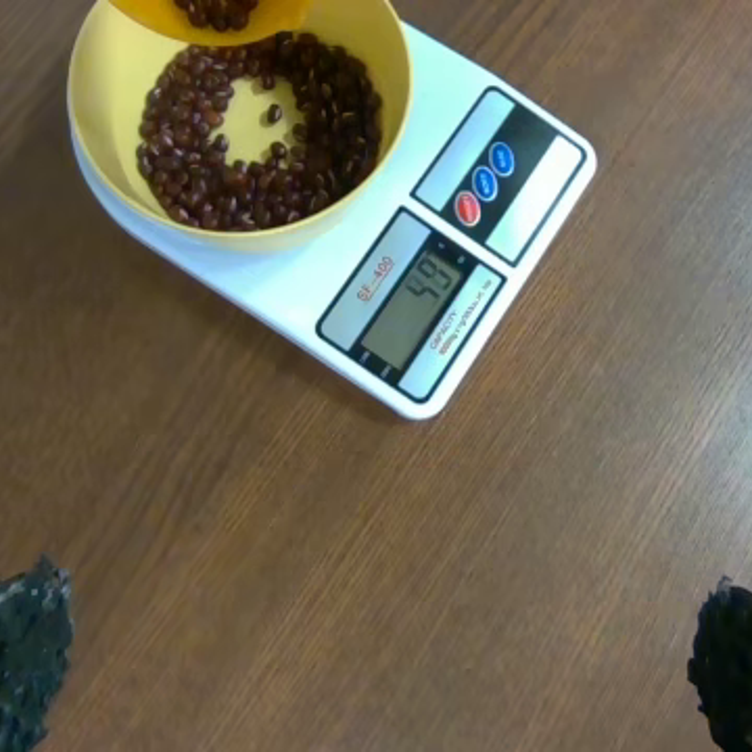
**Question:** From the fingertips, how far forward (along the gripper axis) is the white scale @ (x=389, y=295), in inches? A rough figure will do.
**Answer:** I'd say 8 in.

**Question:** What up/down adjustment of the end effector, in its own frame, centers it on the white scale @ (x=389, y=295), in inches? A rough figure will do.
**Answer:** For the arm to point straight at the white scale @ (x=389, y=295), its up/down shift in the gripper's own frame is 1 in down.

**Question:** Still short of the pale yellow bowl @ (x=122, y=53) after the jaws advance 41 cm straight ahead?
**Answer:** no

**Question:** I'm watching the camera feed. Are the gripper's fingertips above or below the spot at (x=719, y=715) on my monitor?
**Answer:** The gripper's fingertips appear above the spot at (x=719, y=715) in the picture.

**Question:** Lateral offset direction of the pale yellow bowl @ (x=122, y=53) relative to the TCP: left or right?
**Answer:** It's left for the pale yellow bowl @ (x=122, y=53).

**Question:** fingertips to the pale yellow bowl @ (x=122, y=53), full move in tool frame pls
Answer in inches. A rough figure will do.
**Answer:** The gripper should go 4 in to the left, 3 in up and 9 in forward.

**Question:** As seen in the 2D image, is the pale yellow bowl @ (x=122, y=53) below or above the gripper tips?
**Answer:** The pale yellow bowl @ (x=122, y=53) appears above the gripper tips in the 2D image.

